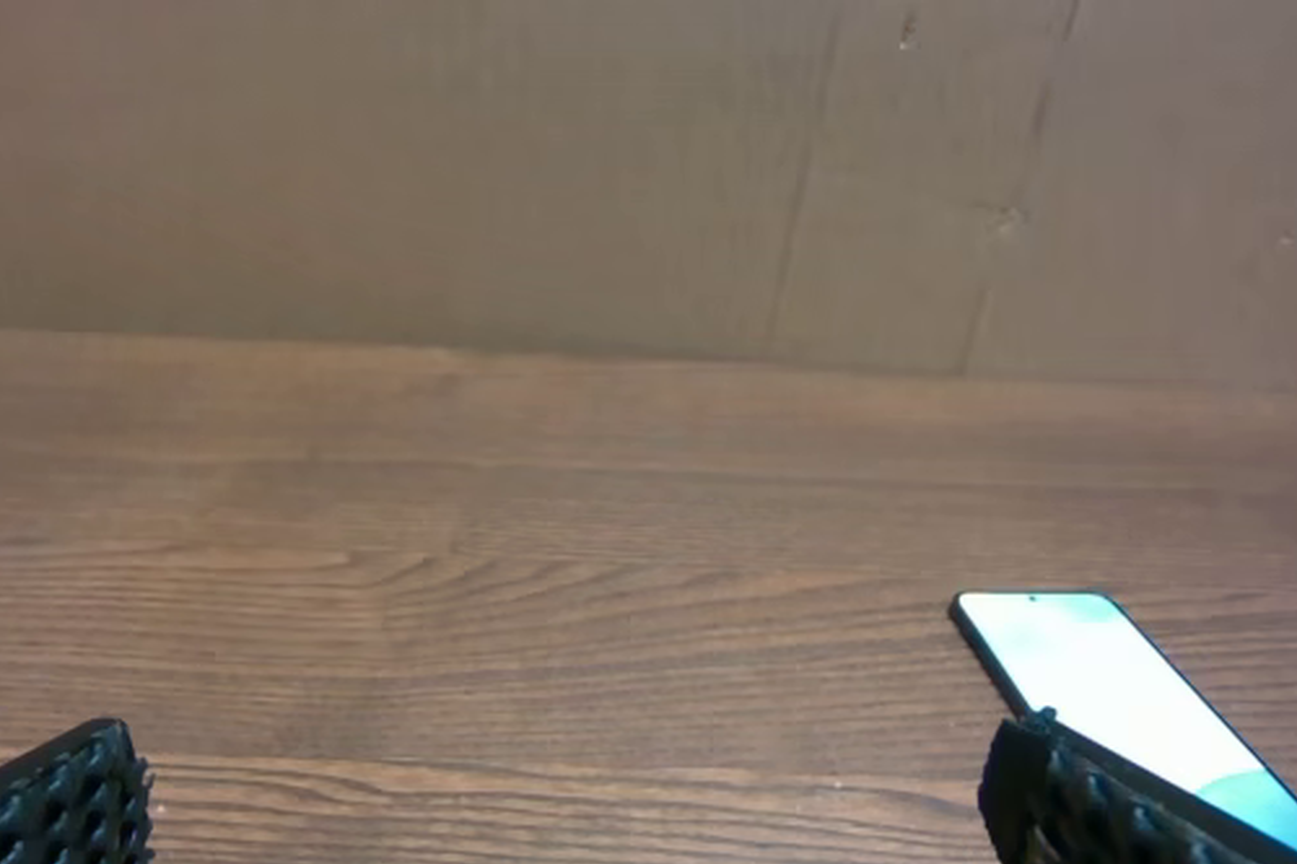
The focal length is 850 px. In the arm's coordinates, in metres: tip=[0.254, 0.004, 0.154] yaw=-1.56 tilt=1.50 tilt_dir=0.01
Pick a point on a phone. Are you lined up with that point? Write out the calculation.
Phone: pixel (1106, 686)
Going straight down, the gripper lands: below the image
Gap right in the image ≈ 0.234 m
Gap up in the image ≈ 0.180 m
Image right, in the arm's axes = (cos(yaw), sin(yaw)) = (cos(-1.56), sin(-1.56)) = (0.011, -1.000)
Image up, in the arm's axes = (-sin(yaw), cos(yaw)) = (1.000, 0.011)
Move = gap right × image right + gap up × image up = 0.234 × (0.011, -1.000) + 0.180 × (1.000, 0.011) = (0.183, -0.232) m
Target = tip + move = (0.254, 0.004) + (0.183, -0.232) = (0.437, -0.228) m
Length of the move = √(0.183² + (-0.232)²) = 0.295 m
Lined up (within 0.02 m)? 0.295 ≥ 0.02, so no
